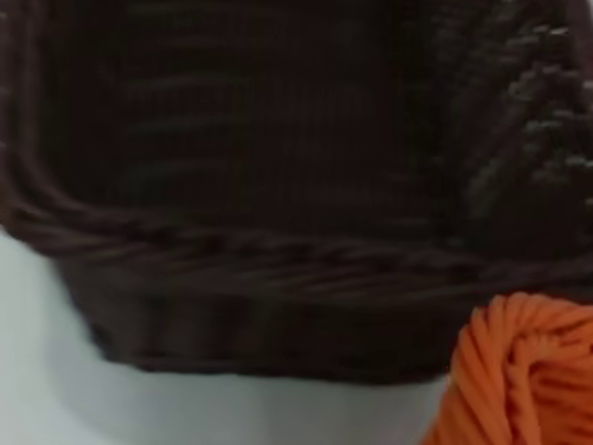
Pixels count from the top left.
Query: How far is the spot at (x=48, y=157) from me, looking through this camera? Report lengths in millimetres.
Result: 321 mm
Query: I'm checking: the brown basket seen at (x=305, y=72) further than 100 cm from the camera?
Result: no
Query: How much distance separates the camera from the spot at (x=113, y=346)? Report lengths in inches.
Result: 14 in
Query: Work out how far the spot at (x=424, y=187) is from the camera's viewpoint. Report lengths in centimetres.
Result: 46 cm
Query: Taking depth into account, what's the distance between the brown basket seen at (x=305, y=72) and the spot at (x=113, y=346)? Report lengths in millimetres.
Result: 164 mm
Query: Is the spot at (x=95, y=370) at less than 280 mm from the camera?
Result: no
